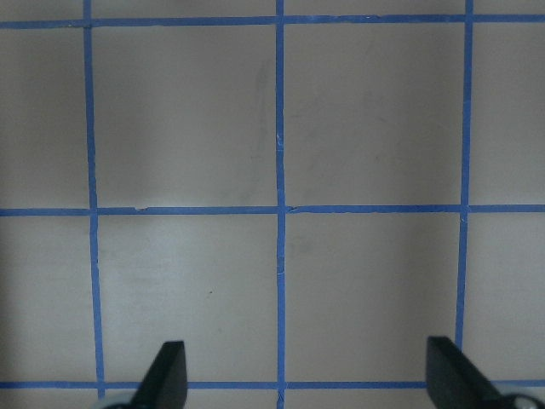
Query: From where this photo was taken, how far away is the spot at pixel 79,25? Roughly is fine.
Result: 50 centimeters
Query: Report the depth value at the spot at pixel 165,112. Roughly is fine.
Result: 51 centimeters
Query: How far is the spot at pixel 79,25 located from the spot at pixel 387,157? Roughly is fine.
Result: 42 centimeters
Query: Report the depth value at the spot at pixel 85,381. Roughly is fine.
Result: 54 centimeters
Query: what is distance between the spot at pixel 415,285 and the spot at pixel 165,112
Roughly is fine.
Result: 39 centimeters
